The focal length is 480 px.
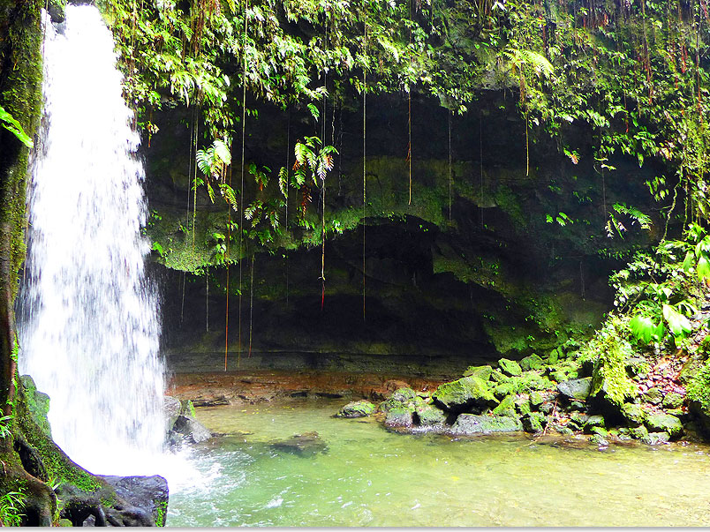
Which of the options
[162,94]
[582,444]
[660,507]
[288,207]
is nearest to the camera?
[660,507]

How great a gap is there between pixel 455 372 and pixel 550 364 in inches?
83.3

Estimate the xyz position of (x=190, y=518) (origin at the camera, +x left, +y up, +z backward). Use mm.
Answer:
(1296, -1992, -3843)

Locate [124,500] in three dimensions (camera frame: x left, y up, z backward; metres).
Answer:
(1.52, -1.55, -3.24)

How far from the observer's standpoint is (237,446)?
6370mm

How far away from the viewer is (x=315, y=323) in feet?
36.2

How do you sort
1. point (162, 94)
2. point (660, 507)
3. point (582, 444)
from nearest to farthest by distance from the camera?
point (660, 507)
point (582, 444)
point (162, 94)

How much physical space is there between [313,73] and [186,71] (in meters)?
2.08

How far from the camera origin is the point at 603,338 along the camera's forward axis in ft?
27.8

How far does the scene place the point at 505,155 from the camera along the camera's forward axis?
9390 millimetres

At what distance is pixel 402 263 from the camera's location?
1052 cm

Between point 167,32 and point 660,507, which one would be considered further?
point 167,32

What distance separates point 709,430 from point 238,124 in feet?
27.2

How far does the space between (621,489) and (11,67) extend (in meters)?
5.75

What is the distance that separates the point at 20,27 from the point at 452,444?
600cm

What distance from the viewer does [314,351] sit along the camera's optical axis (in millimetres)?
10927

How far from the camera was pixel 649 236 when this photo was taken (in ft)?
31.1

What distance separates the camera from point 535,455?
5562 millimetres

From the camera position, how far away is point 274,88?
316 inches

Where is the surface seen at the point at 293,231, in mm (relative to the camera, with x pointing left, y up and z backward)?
(1190, 672, -9413)

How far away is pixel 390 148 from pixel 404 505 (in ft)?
22.8

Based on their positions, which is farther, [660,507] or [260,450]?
[260,450]

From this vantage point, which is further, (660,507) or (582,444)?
(582,444)
